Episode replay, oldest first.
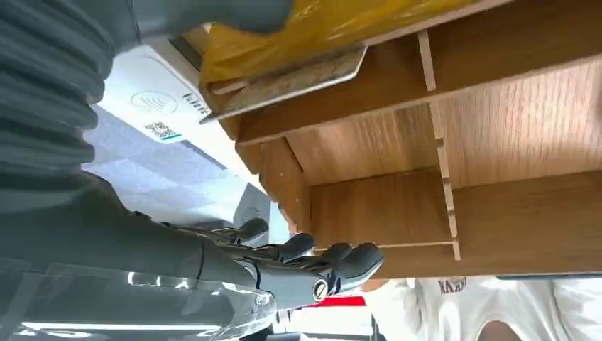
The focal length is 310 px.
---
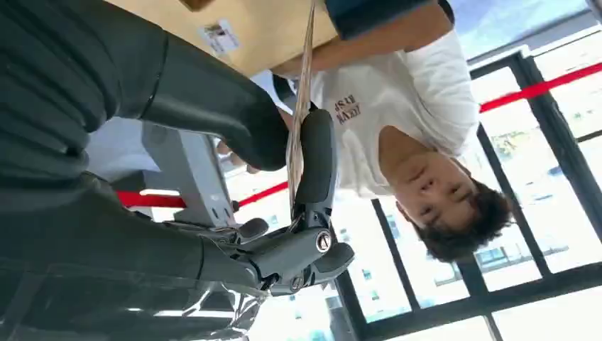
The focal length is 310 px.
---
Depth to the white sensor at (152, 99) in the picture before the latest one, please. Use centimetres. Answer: 21.8
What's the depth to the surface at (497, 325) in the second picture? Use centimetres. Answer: 274.1
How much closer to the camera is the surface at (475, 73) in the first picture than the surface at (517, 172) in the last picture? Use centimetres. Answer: 274.7
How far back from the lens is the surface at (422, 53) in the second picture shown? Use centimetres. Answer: 62.8
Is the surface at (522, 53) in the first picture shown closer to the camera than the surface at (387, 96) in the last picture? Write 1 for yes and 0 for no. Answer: 1
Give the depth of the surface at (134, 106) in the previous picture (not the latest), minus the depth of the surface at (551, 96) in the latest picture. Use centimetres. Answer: -259.0
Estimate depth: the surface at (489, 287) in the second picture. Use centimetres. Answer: 279.6
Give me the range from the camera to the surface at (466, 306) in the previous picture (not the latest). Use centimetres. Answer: 69.4
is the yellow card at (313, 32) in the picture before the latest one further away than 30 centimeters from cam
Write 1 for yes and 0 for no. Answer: 0
